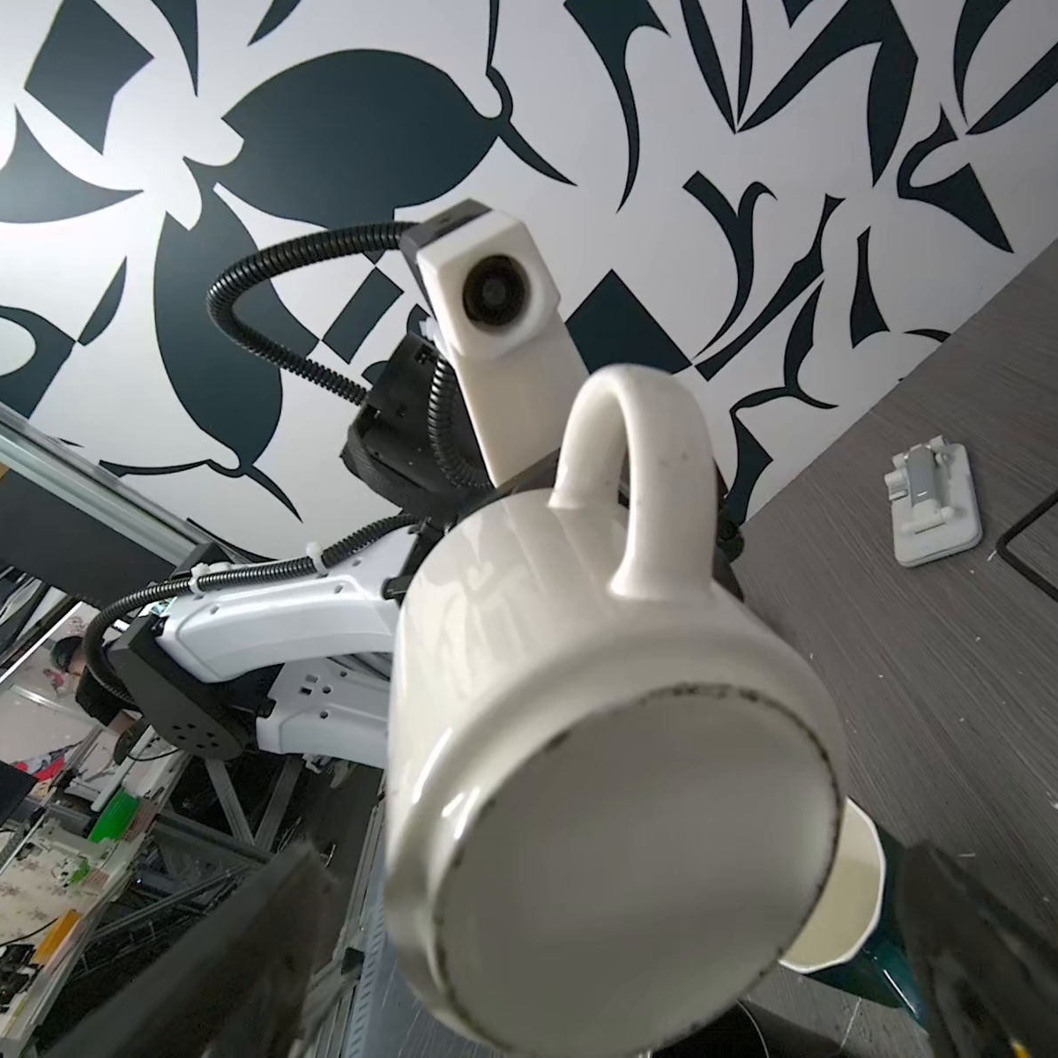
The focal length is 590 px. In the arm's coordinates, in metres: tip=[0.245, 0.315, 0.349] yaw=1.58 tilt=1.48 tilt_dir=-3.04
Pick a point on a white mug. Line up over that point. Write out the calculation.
White mug: pixel (619, 747)
Spot straight below the gripper: (606, 872)
Offset right in the picture ≈ 0.017 m
Offset up in the picture ≈ 0.005 m
Picture right, in the arm's axes = (cos(yaw), sin(yaw)) = (cos(1.58), sin(1.58)) = (-0.009, 1.000)
Picture up, in the arm's axes = (-sin(yaw), cos(yaw)) = (-1.000, -0.009)
Move = offset right * picture right + offset up * picture up = 0.017 * (-0.009, 1.000) + 0.005 * (-1.000, -0.009) = (-0.005, 0.017) m
New position = tip + move = (0.245, 0.315) + (-0.005, 0.017) = (0.240, 0.332) m
Distance to move = sqrt((-0.005)^2 + 0.017^2) = 0.018 m
Lined up already (within 0.02 m)? 0.018 < 0.02, so yes
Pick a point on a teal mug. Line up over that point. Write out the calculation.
Teal mug: pixel (848, 949)
Spot straight below the gripper: (606, 872)
Offset right in the picture ≈ -0.057 m, after correcting for the viewing angle (in raw pixels, the point is right of the landing spot)
Offset up in the picture ≈ 0.073 m, after correcting for the viewing angle (in raw pixels, the point is below the landing spot)
Picture right, in the arm's axes = (cos(yaw), sin(yaw)) = (cos(1.58), sin(1.58)) = (-0.009, 1.000)
Picture up, in the arm's axes = (-sin(yaw), cos(yaw)) = (-1.000, -0.009)
Move = offset right * picture right + offset up * picture up = -0.057 * (-0.009, 1.000) + 0.073 * (-1.000, -0.009) = (-0.072, -0.058) m
New position = tip + move = (0.245, 0.315) + (-0.072, -0.058) = (0.173, 0.257) m
Distance to move = sqrt((-0.072)^2 + (-0.058)^2) = 0.092 m
Lined up already (within 0.02 m)? 0.092 >= 0.02, so no
